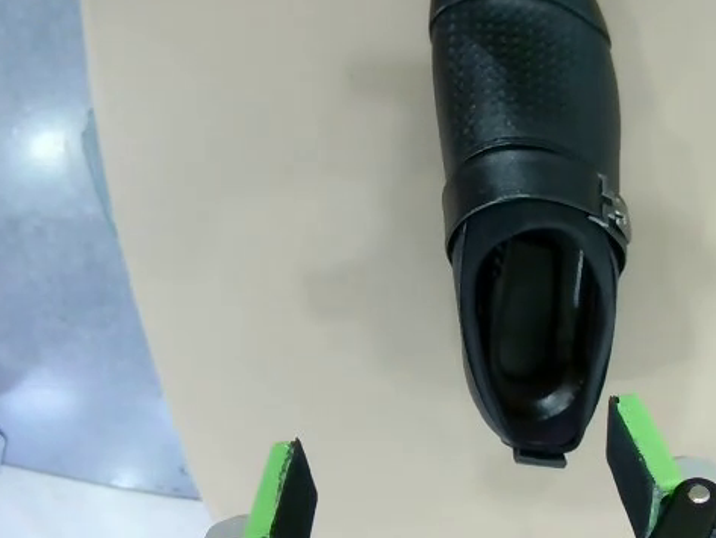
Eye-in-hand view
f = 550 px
**depth from camera for the spot at (x=545, y=111)
(in inches) Round it. Say it as you would aloud.**
eight inches

**What's the camera's distance to the spot at (x=123, y=370)? (in inches) Round it. Say it as you would aloud.**
sixty-three inches

**between the spot at (x=261, y=396) and the spot at (x=429, y=231) which is further from camera**
the spot at (x=261, y=396)

**What distance separates the spot at (x=536, y=287) from the camera? (in inches) Round it. Say it as you would aloud.**
eleven inches

**Distance between the spot at (x=429, y=231) and the spot at (x=536, y=287) please
(in inches) Round it. Say it as you would aloud.**
three inches

**Estimate the camera's range to the spot at (x=660, y=53). (in inches) Round it. Say it as you would aloud.**
ten inches

**Depth estimate for the spot at (x=221, y=275), please. (in inches) Round it. Say it as you would aloud.**
thirteen inches

